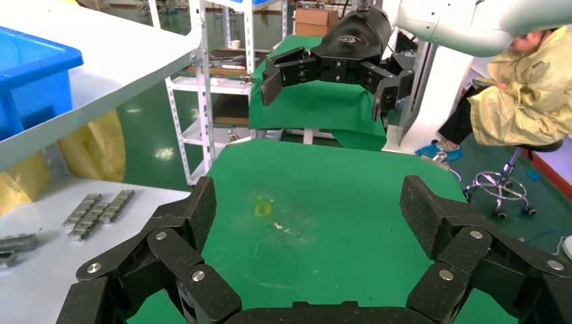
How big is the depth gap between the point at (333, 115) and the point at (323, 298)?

It's 85.9cm farther away.

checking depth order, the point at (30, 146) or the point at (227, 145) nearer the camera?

The point at (30, 146) is nearer the lens.

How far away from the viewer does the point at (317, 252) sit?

Around 50.3cm.

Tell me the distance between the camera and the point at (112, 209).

69.3cm from the camera.

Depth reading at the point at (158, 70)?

Around 43.6cm.

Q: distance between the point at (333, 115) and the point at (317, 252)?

Estimated: 88.6cm.

